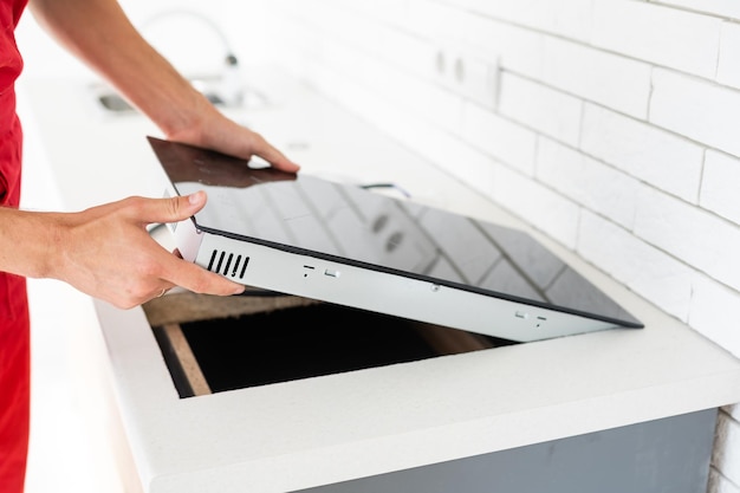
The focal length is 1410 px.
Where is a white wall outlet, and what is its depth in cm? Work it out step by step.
Position in the image: (468, 72)
Edges: (436, 50), (498, 92)
Span in the image = √((498 − 436)² + (92 − 50)²) = 75 px
Actual span ≈ 10.2 cm
Depth = focal length × actual span ÷ span in the image = 1410 × 10.2 ÷ 75 = 191.8 cm
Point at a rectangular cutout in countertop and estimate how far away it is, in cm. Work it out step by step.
Position in the image: (299, 345)
Edges: (164, 356), (508, 342)
Span in the image = √((508 − 164)² + (356 − 342)²) = 344 px
Actual span ≈ 40.6 cm
Depth = focal length × actual span ÷ span in the image = 1410 × 40.6 ÷ 344 = 166.4 cm
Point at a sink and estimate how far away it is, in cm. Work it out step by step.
Position in the image: (200, 84)
Edges: (93, 96), (264, 96)
Span in the image = 264 − 93 = 171 px
Actual span ≈ 31.8 cm
Depth = focal length × actual span ÷ span in the image = 1410 × 31.8 ÷ 171 = 262.2 cm
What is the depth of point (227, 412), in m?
1.340
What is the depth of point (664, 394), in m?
1.399
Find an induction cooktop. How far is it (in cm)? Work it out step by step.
Position in the image: (375, 251)
Edges: (166, 194), (641, 325)
Span in the image = √((641 − 166)² + (325 − 194)²) = 493 px
Actual span ≈ 50.6 cm
Depth = focal length × actual span ÷ span in the image = 1410 × 50.6 ÷ 493 = 144.7 cm
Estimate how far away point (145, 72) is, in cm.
170.4
